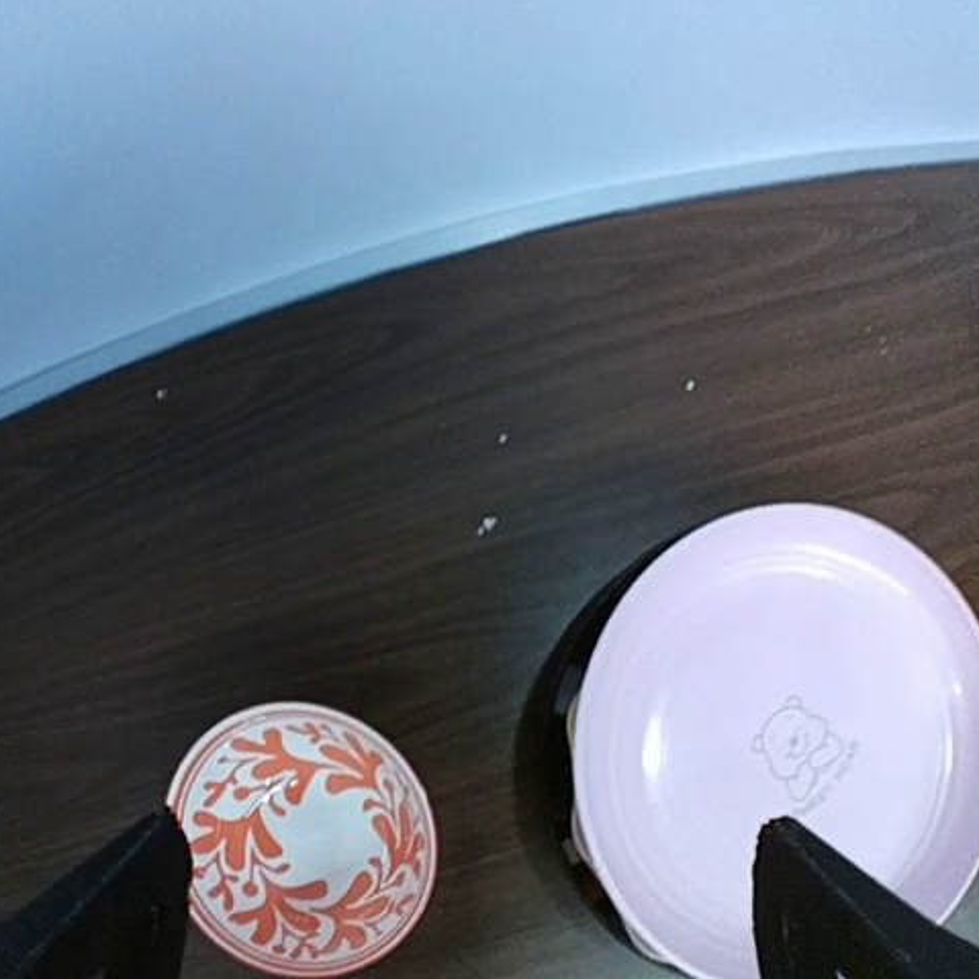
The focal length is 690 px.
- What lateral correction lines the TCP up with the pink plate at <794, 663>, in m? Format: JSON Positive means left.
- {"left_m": -0.136}
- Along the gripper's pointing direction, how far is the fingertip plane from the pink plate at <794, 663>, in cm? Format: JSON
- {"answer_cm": 15.0}
